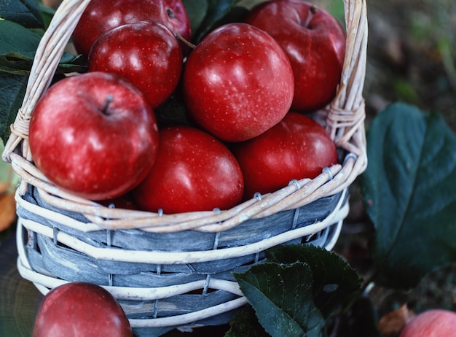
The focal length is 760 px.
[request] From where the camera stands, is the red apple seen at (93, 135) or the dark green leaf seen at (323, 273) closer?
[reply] That's the red apple.
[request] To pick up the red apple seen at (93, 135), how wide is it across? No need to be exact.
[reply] The red apple seen at (93, 135): about 7 centimeters.
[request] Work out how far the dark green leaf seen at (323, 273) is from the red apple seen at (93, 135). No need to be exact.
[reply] About 18 centimeters apart.
